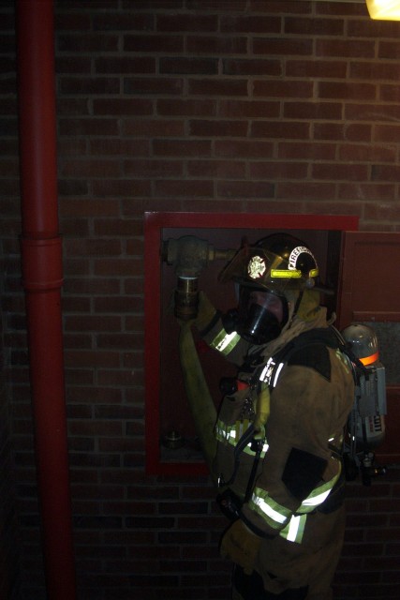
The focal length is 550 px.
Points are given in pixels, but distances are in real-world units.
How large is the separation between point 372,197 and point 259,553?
2.07 m

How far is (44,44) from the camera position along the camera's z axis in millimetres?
2523

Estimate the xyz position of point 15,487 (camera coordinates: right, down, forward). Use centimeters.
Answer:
(-116, 118, 347)

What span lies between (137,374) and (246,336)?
0.81 metres

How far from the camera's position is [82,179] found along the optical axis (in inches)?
122

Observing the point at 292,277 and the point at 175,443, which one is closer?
the point at 292,277

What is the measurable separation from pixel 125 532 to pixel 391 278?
232 centimetres

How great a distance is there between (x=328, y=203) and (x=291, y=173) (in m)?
0.28

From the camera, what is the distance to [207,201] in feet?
10.3

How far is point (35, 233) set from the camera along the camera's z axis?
2.71m

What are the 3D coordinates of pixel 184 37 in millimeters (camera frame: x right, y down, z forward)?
(-86, -1411, 2965)

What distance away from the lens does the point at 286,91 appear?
9.96 feet

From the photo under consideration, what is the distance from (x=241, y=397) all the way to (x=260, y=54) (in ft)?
6.12

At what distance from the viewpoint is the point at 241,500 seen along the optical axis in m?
2.99

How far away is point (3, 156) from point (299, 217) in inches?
66.6

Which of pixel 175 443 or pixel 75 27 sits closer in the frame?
pixel 75 27

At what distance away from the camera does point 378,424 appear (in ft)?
9.86

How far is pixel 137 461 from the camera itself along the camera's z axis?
3479mm

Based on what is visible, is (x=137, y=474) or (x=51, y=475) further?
(x=137, y=474)

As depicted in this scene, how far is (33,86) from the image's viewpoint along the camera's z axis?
8.36 feet

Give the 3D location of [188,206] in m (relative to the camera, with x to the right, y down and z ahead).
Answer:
(-0.06, -0.53, 3.13)
